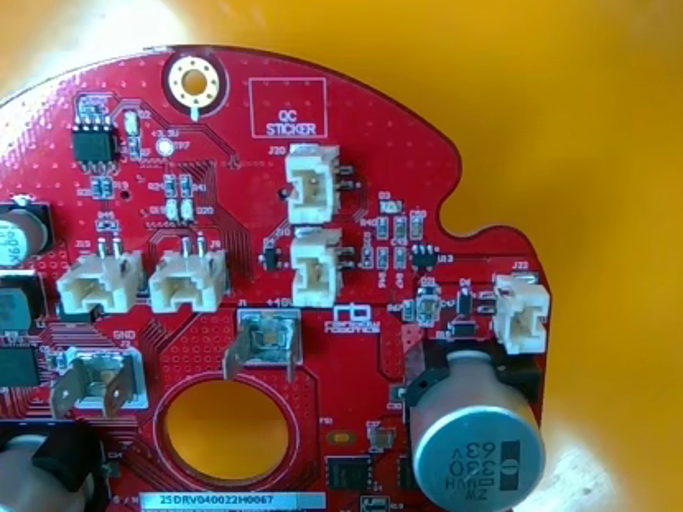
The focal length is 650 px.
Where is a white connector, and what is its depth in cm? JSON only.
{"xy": [114, 282], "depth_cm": 8.6}
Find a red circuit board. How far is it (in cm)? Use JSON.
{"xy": [353, 366], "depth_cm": 9.4}
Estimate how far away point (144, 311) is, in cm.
9.1
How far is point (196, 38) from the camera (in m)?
0.11
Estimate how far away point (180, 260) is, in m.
0.09
